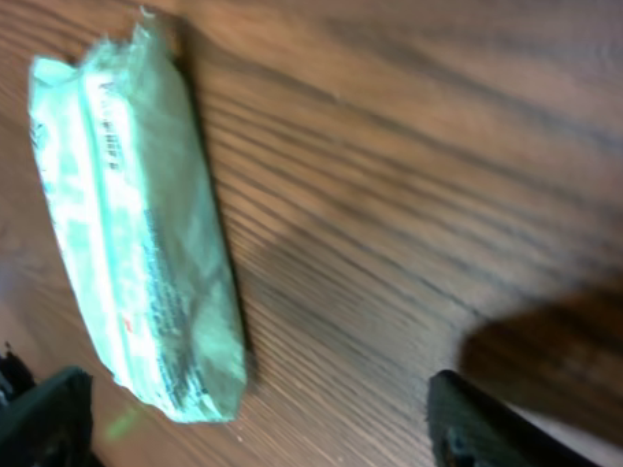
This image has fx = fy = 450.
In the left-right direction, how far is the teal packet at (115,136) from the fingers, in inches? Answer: left by 1.6 in
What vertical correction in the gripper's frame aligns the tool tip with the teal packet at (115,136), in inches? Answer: up by 1.8 in
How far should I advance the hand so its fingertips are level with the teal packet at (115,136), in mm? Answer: 40 mm
